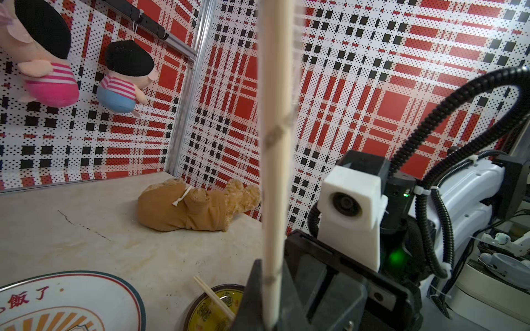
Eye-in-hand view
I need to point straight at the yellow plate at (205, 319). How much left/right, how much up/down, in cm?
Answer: Approximately 9.7 cm to the left and 24.3 cm down.
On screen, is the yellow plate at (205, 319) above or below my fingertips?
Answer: In the photo, the yellow plate at (205, 319) is below the fingertips.
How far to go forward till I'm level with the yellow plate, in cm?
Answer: About 9.3 cm along the axis.
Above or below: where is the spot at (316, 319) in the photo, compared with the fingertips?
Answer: The spot at (316, 319) appears below the fingertips in the photo.
